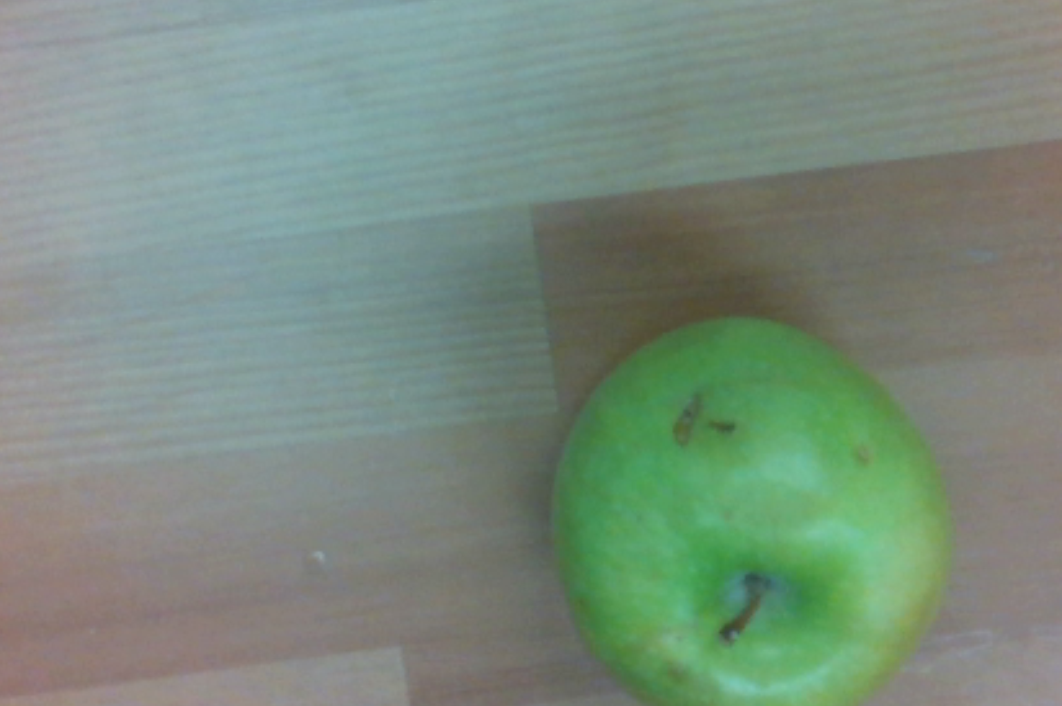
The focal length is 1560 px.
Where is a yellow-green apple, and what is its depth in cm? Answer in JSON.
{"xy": [753, 529], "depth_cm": 24.8}
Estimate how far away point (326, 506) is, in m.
0.299
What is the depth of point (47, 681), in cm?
29.8
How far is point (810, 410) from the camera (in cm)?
25.3
